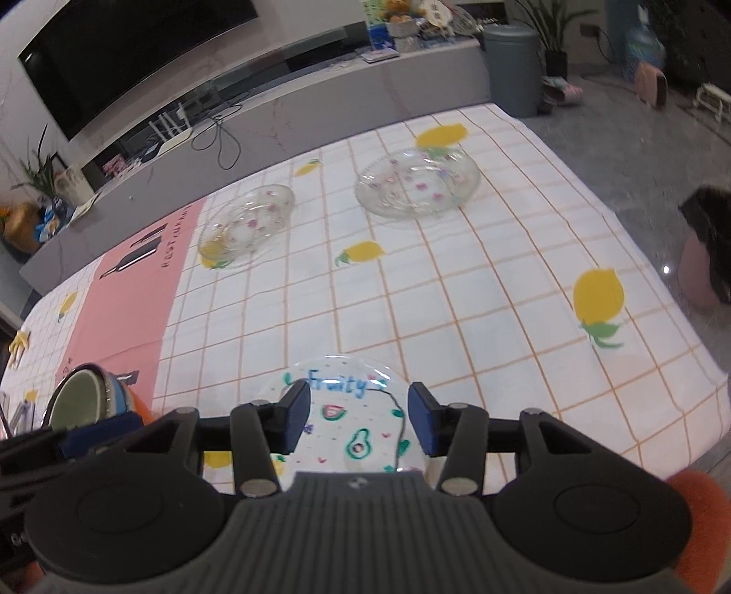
Camera-to-surface at x=290, y=72 range, in metres? No need to be exact. 1.4 m
Camera-to-surface at x=182, y=194 range, in metres? No need to be exact. 1.4 m
Camera-to-surface at x=207, y=170 range, in metres? No need to be exact. 1.4 m
Camera-to-surface at x=158, y=104 range, in metres? No need to be exact. 1.3 m
Camera-to-surface at x=342, y=276 range, in metres? No need to be exact. 0.3 m
